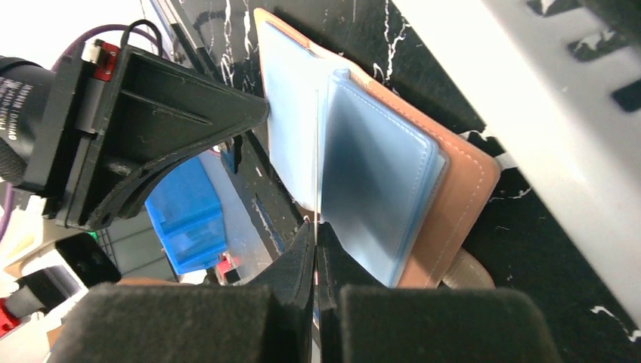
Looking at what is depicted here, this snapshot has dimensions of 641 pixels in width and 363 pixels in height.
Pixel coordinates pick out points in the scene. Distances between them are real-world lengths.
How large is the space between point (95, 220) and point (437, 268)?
170mm

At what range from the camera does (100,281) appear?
0.205 m

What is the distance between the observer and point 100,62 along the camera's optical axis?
168 mm

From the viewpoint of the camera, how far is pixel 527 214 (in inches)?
3.70

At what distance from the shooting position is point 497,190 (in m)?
0.100

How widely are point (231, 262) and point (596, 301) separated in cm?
75.9

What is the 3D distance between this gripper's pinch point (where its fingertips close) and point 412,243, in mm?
44

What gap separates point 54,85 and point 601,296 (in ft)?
0.767

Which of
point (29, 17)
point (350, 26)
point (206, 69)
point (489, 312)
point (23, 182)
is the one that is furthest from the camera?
point (29, 17)

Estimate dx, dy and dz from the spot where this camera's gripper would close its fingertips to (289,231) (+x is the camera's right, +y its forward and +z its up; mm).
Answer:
(-28, 158, -24)

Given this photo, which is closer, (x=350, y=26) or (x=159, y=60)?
(x=350, y=26)

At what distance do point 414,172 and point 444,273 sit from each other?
44mm

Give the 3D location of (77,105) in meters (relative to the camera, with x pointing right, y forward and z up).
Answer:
(-0.127, 0.169, 0.041)

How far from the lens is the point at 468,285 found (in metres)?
0.121

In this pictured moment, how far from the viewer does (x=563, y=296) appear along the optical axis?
0.094 meters

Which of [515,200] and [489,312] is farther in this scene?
[515,200]

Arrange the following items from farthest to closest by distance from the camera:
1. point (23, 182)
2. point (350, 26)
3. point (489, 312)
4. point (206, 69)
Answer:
point (206, 69) > point (23, 182) > point (350, 26) > point (489, 312)

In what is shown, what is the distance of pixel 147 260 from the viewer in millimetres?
2157

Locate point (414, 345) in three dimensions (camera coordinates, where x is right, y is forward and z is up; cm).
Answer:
(0.9, 3.0, -1.5)

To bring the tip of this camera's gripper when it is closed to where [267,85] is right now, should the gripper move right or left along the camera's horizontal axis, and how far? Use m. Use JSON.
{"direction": "left", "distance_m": 0.030}

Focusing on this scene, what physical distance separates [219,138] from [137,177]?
49mm

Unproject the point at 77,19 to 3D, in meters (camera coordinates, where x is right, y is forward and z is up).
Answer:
(-0.405, 0.539, 0.275)

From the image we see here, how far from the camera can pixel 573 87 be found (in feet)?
0.145

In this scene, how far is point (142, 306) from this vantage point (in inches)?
1.26

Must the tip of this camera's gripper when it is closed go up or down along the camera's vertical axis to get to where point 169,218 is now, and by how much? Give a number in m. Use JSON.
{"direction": "down", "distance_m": 0.037}
